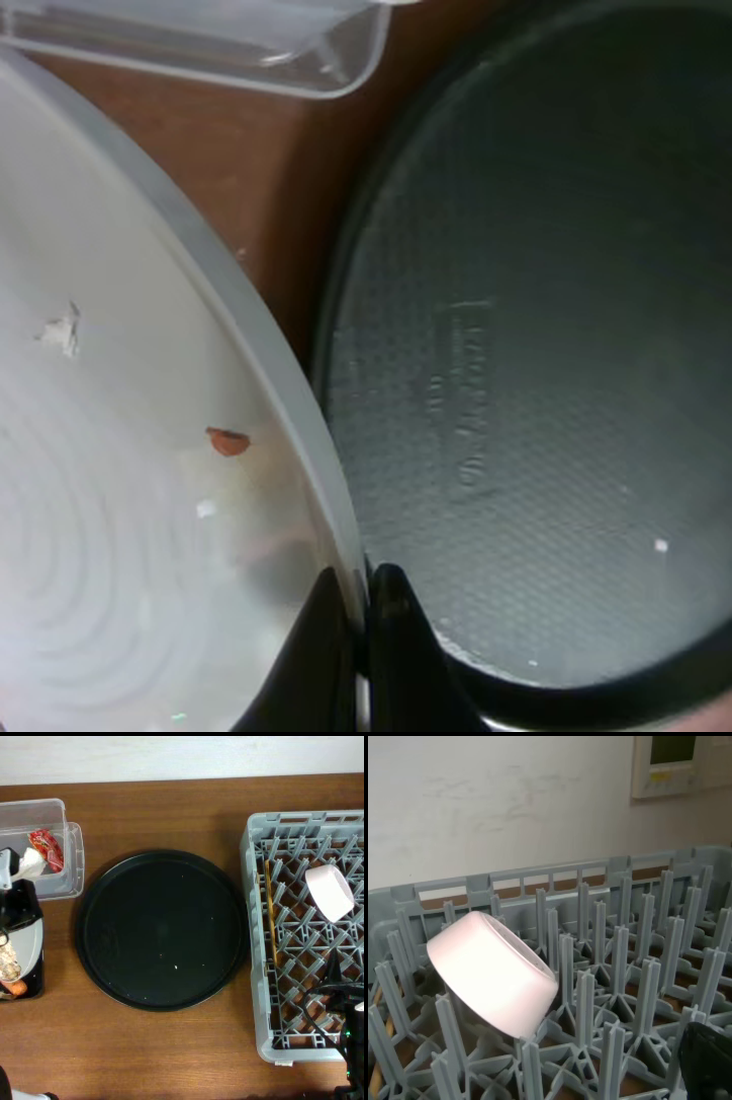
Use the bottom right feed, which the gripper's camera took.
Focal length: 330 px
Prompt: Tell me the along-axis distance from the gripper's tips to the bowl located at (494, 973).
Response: The forward offset of the bowl located at (494, 973) from the gripper's fingertips along the approach axis is 0.129 meters.

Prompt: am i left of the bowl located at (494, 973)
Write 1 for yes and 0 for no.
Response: 0

